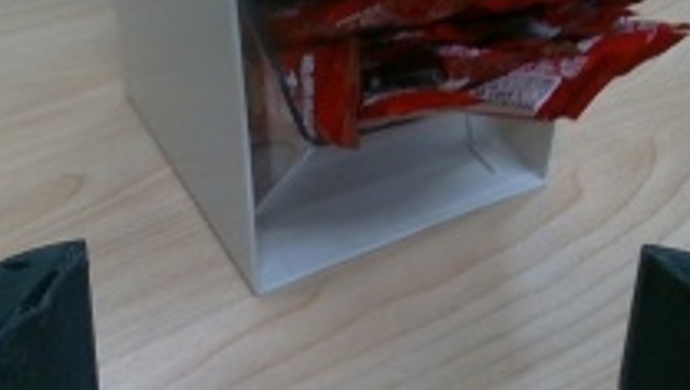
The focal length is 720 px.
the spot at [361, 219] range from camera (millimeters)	278
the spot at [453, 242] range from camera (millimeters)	279
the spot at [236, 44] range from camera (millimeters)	196
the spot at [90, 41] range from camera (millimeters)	339
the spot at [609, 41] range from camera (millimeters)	214
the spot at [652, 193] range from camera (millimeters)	316
